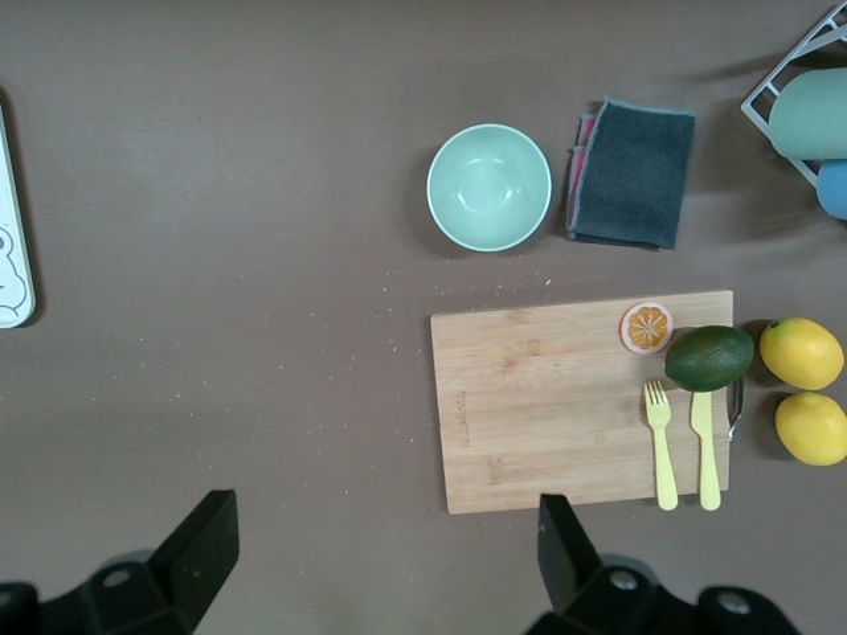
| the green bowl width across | 0.12m |
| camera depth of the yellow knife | 0.57m |
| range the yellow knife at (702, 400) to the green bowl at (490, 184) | 0.33m |
